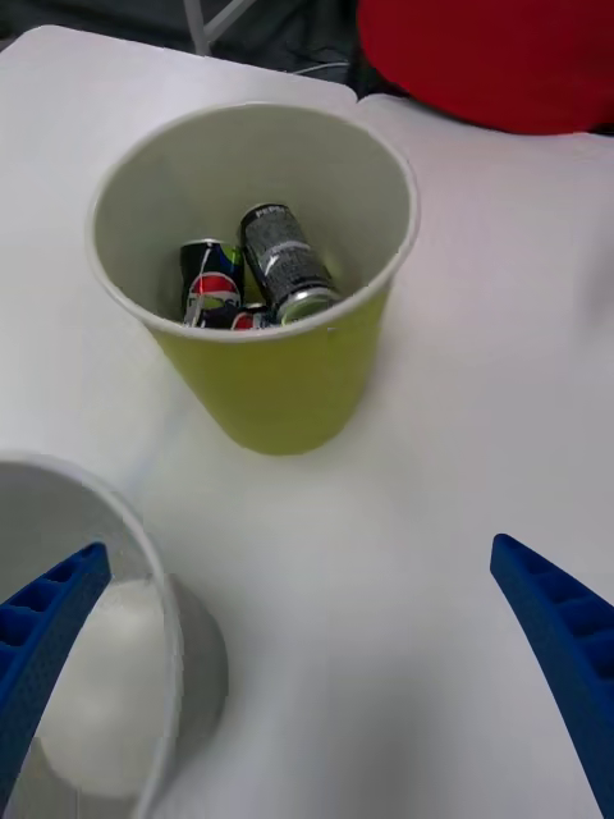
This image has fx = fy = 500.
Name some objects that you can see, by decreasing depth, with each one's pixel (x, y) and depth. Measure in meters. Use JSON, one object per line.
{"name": "red round chair", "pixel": [537, 67], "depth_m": 0.585}
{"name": "black soda can", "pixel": [212, 271], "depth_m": 0.387}
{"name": "black soda can", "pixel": [228, 316], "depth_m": 0.385}
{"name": "black soda can", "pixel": [296, 286], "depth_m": 0.361}
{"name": "yellow-green bucket", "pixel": [278, 390], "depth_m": 0.337}
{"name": "white bucket", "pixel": [50, 508], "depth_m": 0.284}

